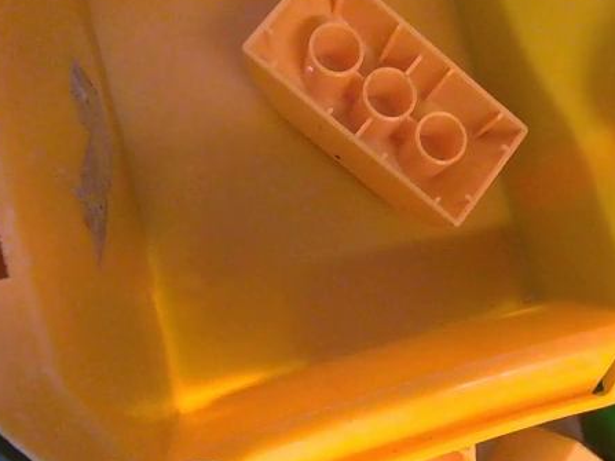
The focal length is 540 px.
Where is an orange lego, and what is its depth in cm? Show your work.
Pixel: (344, 68)
Endpoints: (276, 8), (484, 190)
Size in the image = sqrt((484 - 276)**2 + (190 - 8)**2) = 276 px
Real size ~ 6.6 cm
Depth = focal length * real size / size in the image = 540 * 6.6 / 276 = 12.9 cm
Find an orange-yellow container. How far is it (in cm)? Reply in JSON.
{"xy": [172, 286], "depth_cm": 13.5}
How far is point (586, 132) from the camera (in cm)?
11.9
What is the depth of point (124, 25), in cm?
13.6
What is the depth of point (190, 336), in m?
0.136
